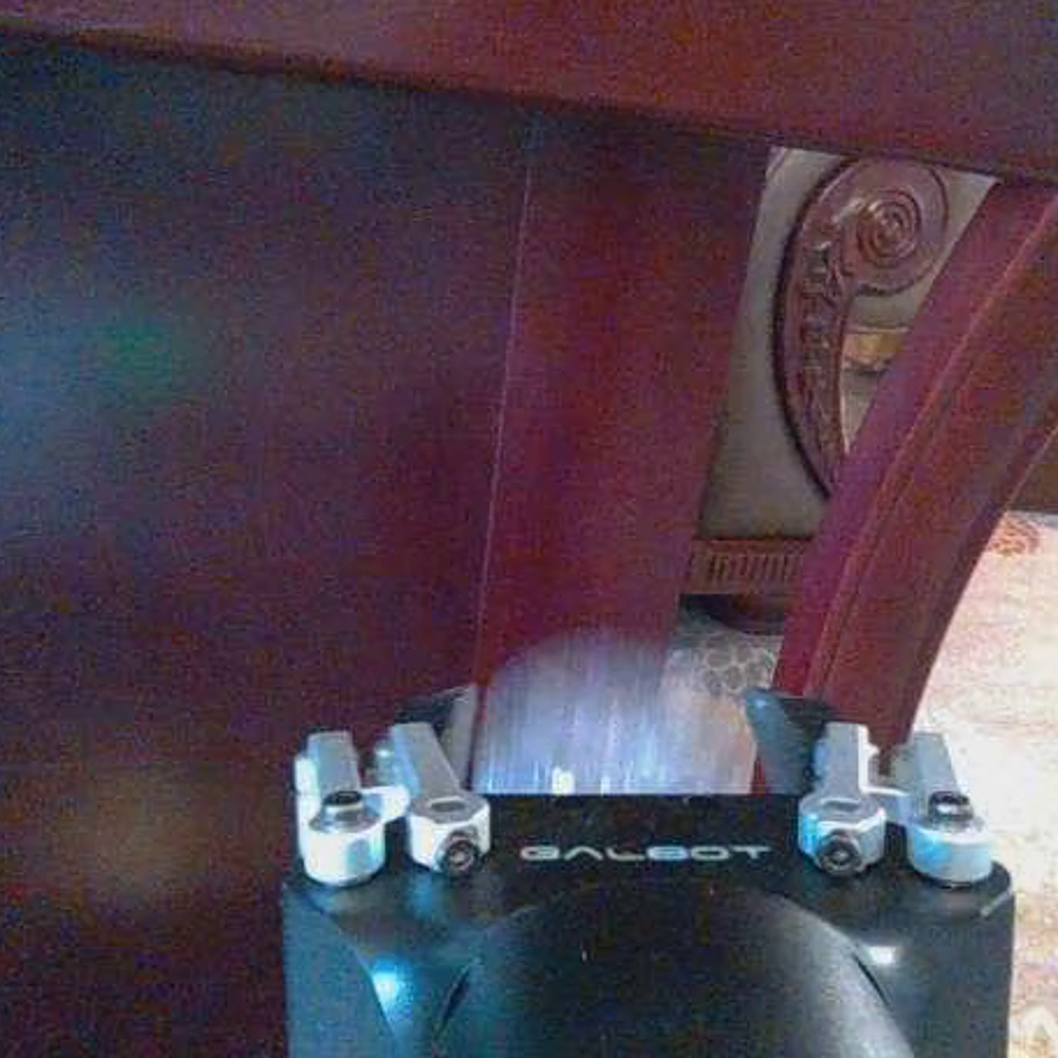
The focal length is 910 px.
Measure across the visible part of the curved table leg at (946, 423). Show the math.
True size ≈ 7.1 cm
Opposite edges: (881, 384), (1026, 472)
Size in the image = sqrt((1026 - 881)^2 + (472 - 384)^2) = 170 px
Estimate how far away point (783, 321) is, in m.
1.032
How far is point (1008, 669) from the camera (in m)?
1.261
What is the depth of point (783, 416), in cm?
108.0
